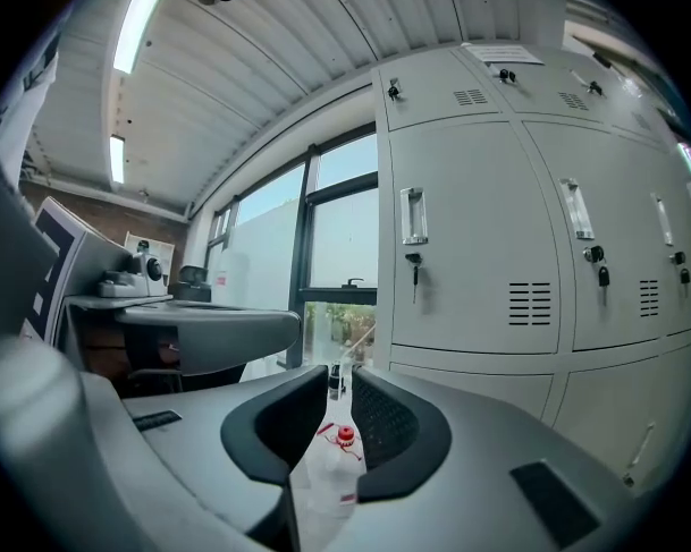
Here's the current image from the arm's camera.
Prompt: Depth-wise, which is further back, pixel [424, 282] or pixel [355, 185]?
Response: Pixel [355, 185] is the more distant one.

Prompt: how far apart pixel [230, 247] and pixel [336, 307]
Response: Close to 2.04 m.

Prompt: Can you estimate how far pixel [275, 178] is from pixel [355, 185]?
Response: roughly 1.36 m

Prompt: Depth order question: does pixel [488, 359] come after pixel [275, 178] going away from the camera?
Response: no

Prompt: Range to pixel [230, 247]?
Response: Pixel [230, 247] sits about 2.27 m away.

